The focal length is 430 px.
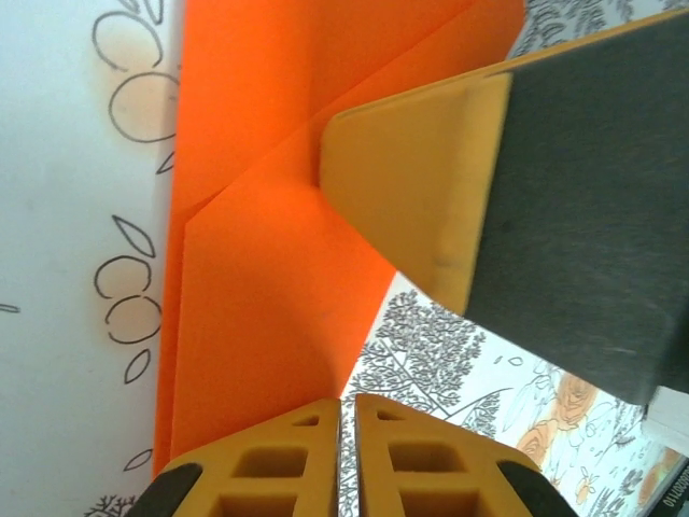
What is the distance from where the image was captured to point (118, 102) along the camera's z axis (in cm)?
6.8

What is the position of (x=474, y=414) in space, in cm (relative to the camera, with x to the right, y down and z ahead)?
(4.6, 5.3, 14.3)

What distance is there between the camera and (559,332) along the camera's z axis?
62 millimetres

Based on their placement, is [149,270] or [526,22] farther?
[526,22]

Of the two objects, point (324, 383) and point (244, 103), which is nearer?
point (244, 103)

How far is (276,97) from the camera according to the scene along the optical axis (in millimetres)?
80

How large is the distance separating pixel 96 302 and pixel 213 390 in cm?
2.8

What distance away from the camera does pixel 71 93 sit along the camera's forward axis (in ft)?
0.21

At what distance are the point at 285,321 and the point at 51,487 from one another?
0.165ft

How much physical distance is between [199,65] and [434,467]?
0.263ft

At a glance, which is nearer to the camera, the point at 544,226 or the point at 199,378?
the point at 544,226

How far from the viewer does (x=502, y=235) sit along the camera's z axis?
60mm

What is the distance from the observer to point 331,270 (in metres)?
0.10

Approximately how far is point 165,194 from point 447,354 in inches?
3.64

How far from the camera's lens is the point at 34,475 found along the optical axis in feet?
0.24

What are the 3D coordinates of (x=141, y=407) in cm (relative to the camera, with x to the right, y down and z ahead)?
(-3.8, 2.8, 8.0)

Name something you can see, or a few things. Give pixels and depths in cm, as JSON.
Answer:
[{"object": "paper", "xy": [258, 269], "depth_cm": 8.5}]

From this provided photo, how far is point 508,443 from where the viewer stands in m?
0.16
